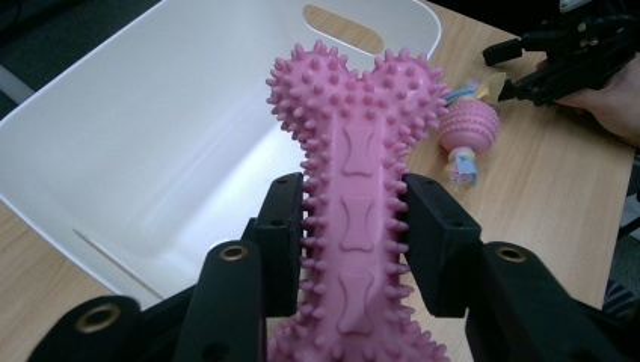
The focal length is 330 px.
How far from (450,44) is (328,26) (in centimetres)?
16.6

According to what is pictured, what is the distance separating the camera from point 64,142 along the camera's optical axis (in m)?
0.21

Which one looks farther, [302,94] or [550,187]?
[550,187]

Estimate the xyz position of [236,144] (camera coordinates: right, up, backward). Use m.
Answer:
(-0.086, 0.038, -0.342)

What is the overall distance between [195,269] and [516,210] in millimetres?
312

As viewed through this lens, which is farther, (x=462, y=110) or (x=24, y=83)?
(x=24, y=83)

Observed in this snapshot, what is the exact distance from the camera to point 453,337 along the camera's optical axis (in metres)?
0.27

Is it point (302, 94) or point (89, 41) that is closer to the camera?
point (302, 94)

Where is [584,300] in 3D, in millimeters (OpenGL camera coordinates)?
(235, -106, -285)

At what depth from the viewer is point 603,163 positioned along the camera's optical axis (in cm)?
35.2

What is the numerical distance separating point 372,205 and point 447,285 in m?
0.03

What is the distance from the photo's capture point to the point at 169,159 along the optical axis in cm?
30.8

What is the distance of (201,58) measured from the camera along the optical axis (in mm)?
284

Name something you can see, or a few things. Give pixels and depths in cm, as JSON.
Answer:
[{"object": "pink spiked bone", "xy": [355, 172], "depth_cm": 8.7}]

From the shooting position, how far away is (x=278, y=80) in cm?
10.0

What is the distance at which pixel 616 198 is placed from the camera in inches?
13.13

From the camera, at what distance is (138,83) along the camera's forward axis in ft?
0.80

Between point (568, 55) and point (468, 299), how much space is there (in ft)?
1.16
